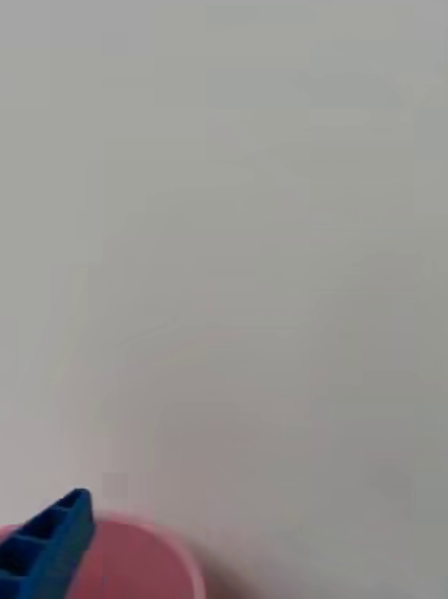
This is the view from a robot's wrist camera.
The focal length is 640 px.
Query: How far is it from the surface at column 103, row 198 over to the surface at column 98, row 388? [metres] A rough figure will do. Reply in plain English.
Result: Estimated: 0.10 m.
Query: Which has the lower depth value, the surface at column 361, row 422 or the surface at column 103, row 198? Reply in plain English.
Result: I'd say the surface at column 361, row 422.
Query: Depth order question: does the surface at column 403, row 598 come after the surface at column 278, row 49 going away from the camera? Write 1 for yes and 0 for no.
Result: 1
